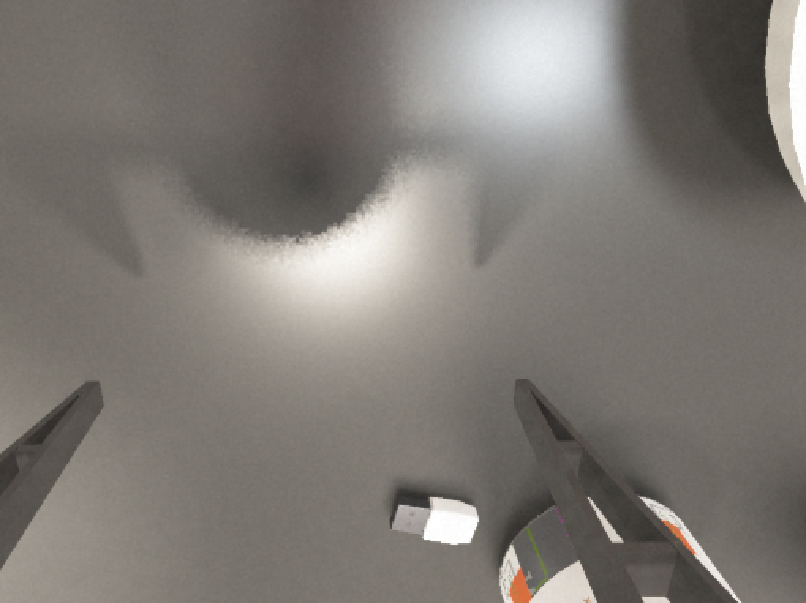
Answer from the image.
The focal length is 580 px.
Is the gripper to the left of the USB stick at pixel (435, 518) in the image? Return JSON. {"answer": true}
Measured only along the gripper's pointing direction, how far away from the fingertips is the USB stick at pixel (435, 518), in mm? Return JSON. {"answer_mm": 42}
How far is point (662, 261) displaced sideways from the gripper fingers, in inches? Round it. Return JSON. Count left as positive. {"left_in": -4}
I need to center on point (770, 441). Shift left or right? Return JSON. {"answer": "right"}
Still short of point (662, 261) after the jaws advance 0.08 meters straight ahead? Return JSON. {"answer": false}
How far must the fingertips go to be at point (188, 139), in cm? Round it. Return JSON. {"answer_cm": 8}
